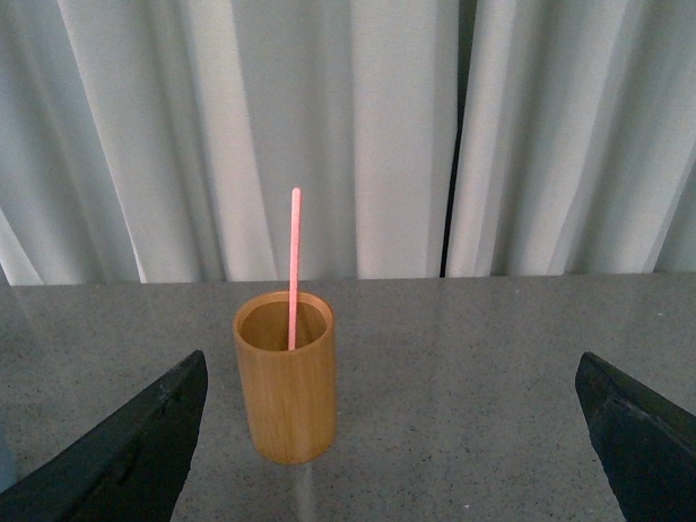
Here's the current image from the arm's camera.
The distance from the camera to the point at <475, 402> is 454 millimeters.
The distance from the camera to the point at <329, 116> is 572 millimeters.
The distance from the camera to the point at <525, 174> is 624 millimeters.
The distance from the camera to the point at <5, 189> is 572 millimeters.
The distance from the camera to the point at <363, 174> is 581 millimeters.
